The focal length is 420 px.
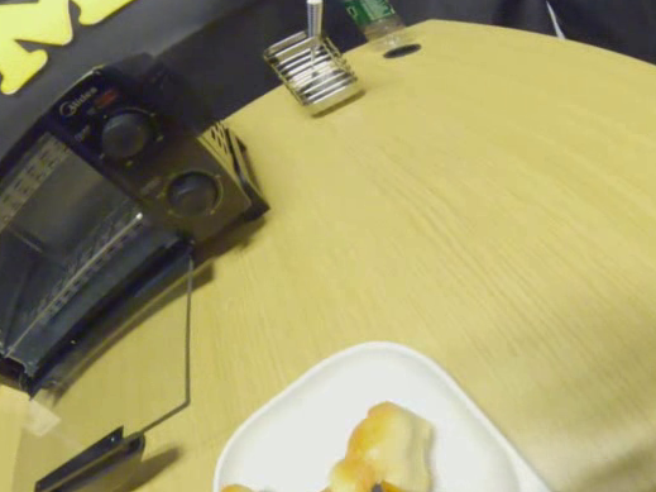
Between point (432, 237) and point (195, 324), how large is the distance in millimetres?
173

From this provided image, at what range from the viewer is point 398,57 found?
0.46 m

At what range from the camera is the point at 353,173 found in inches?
11.95

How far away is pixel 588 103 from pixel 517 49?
0.16 meters

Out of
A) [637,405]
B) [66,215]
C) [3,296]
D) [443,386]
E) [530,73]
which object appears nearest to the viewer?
[637,405]

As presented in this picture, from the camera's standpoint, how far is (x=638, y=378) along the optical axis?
114mm

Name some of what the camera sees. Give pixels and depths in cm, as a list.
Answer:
- croissant (384, 448): 12.3 cm

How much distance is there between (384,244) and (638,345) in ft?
0.49

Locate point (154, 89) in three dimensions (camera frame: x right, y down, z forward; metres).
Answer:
(-0.115, -0.128, 0.239)

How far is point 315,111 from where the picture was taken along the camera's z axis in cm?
42.4

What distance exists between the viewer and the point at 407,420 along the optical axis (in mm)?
134

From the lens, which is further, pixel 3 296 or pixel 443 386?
pixel 3 296

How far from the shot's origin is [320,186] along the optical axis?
313 mm

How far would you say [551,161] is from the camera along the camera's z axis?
218 millimetres

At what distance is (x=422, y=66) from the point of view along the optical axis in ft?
1.34

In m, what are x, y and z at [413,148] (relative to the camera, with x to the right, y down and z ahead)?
(0.062, -0.085, 0.292)

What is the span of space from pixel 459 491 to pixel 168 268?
0.27 meters

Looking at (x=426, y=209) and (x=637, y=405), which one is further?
(x=426, y=209)
